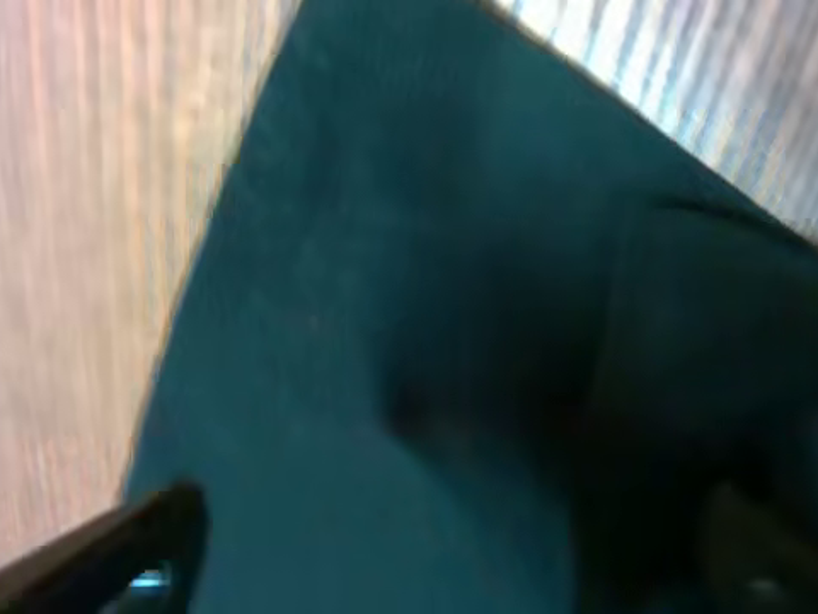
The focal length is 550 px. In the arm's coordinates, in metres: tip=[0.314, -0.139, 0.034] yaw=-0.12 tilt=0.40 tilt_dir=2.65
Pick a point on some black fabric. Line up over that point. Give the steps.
Black fabric: at (513, 338)
Where the gripper would land: (519, 404)
Error right in the image ≈ -0.002 m
Error up in the image ≈ 0.016 m
Image right, in the arm's axes = (cos(yaw), sin(yaw)) = (cos(-0.12), sin(-0.12)) = (0.993, -0.120)
Image up, in the arm's axes = (-sin(yaw), cos(yaw)) = (0.120, 0.993)
Move = error right · image right + error up · image up = -0.002 · (0.993, -0.120) + 0.016 · (0.120, 0.993) = (0.000, 0.016) m
Target = tip + move = (0.314, -0.139) + (0.000, 0.016) = (0.314, -0.123) m
Distance to move = √(0.000² + 0.016²) = 0.016 m
Already lined up (within 0.02 m)? 0.016 < 0.02, so yes
